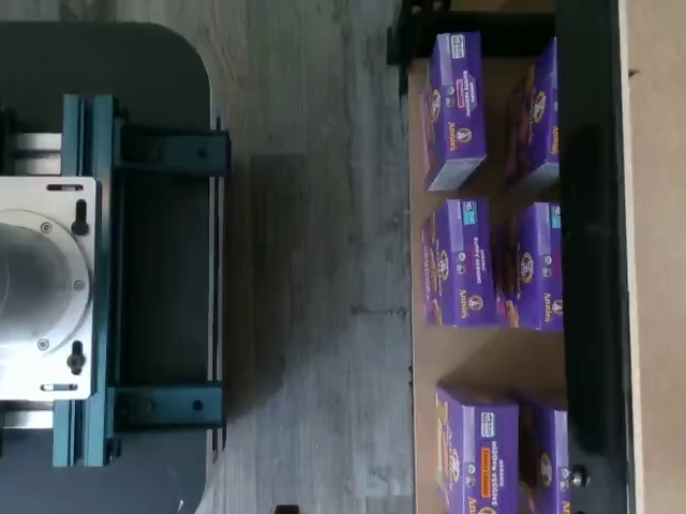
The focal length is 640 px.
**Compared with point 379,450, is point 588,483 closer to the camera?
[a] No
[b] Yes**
b

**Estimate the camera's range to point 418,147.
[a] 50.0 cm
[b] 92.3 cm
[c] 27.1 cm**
b

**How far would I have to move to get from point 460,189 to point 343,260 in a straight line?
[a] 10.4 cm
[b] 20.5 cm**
b

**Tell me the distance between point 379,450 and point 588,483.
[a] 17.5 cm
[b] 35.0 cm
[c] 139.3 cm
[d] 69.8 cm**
d

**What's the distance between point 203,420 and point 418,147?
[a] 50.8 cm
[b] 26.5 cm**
a

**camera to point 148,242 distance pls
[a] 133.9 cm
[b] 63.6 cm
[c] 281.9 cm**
b

